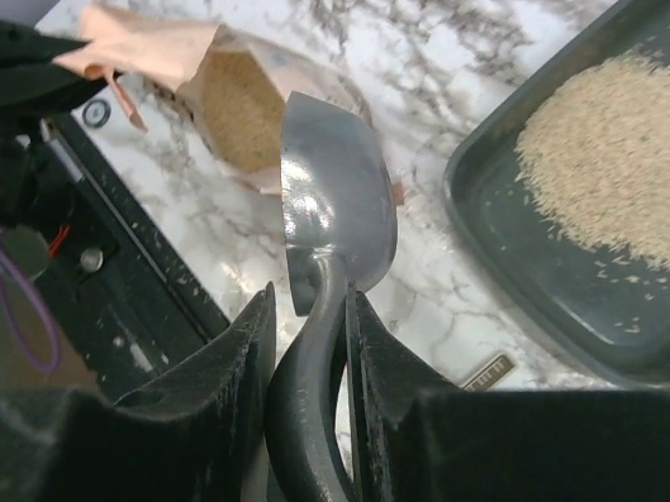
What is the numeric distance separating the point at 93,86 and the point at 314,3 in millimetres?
317

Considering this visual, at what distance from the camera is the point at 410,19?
52.7 centimetres

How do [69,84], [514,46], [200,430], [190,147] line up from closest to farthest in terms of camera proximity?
[200,430] < [69,84] < [514,46] < [190,147]

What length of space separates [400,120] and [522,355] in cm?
25.8

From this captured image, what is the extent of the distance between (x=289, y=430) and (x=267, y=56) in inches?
12.15

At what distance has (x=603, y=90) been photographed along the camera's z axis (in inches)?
18.13

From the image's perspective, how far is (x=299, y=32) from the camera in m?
0.56

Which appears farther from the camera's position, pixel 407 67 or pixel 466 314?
pixel 407 67

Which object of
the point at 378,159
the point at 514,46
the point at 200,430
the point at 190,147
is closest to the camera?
the point at 200,430

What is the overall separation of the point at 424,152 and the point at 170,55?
28.2 centimetres

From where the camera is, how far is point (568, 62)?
1.416ft

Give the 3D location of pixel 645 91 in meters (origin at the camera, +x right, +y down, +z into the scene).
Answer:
(0.290, -0.149, 0.455)

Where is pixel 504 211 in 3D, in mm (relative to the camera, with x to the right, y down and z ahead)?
(161, -37, 470)

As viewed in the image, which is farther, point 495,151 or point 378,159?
point 495,151

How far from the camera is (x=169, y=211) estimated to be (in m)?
0.56

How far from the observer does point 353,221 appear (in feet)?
0.54

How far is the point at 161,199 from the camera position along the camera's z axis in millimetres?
566

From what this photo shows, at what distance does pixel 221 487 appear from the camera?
0.235ft

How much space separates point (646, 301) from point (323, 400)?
0.42 meters

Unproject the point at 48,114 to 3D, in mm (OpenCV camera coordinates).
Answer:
(-198, -94, 337)

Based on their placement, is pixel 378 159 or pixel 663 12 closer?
pixel 378 159

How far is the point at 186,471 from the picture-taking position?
5.6 centimetres
